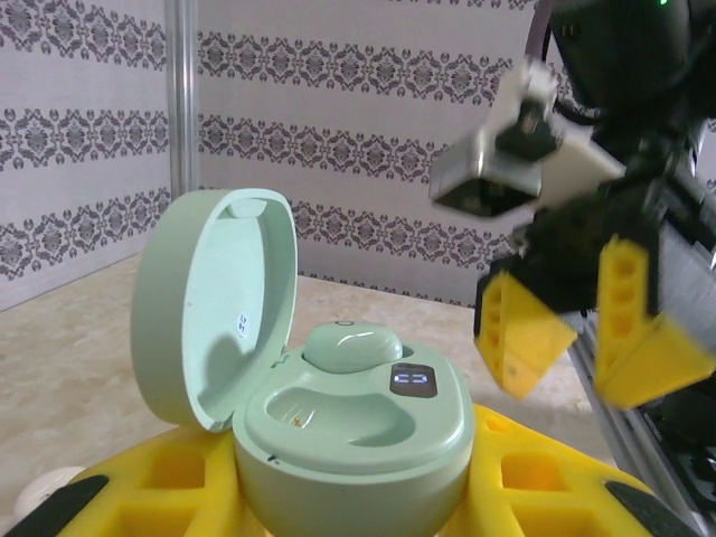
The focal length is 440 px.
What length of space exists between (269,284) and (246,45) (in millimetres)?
737

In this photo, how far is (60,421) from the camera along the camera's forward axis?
38.1cm

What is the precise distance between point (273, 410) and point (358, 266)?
0.737 m

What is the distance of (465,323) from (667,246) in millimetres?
493

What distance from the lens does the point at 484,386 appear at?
1.645 feet

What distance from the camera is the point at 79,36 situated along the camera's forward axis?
57.8cm

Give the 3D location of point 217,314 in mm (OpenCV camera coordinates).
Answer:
(-30, 10, 98)

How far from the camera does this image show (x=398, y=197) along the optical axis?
76.0 centimetres

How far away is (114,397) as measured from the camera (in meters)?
0.416

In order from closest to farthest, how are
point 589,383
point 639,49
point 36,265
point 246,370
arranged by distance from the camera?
point 246,370 < point 639,49 < point 589,383 < point 36,265

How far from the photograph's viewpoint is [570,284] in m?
0.248

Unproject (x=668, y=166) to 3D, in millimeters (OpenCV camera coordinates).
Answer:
(132, -44, 180)

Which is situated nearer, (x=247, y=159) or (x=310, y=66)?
(x=310, y=66)

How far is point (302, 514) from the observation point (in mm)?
70

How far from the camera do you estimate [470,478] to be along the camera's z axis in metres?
0.074

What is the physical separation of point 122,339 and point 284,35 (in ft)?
1.755

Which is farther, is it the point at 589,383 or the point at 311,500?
the point at 589,383
